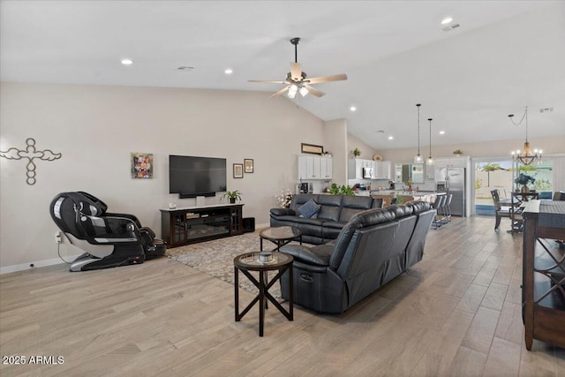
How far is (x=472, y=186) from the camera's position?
948 centimetres

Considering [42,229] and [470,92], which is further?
[470,92]

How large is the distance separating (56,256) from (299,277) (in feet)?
14.0

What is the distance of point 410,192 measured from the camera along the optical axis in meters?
8.53

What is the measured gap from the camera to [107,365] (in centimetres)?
200

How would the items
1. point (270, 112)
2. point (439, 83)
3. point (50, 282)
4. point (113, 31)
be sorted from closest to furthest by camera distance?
1. point (113, 31)
2. point (50, 282)
3. point (439, 83)
4. point (270, 112)

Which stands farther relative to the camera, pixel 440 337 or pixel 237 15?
pixel 237 15

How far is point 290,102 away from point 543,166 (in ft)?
26.2

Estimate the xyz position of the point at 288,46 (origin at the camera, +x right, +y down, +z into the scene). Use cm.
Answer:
(9, -219, 426)

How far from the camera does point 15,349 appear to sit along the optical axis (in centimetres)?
224

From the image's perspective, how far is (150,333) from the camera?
7.95ft

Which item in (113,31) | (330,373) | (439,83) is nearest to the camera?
(330,373)

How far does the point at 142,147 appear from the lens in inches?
212

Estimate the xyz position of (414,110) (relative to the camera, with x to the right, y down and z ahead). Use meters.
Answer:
(3.71, -2.18, 7.75)

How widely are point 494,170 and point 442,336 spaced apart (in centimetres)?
947

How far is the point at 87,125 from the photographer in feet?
15.6

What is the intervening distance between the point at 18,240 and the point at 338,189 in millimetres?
6309

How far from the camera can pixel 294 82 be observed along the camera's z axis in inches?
161

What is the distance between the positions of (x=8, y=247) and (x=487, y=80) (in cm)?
926

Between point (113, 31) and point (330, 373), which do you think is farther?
point (113, 31)

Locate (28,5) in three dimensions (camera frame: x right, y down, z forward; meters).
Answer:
(-2.22, -1.60, 2.42)

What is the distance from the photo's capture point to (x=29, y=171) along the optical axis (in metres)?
4.29

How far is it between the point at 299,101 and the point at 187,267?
5.83 metres
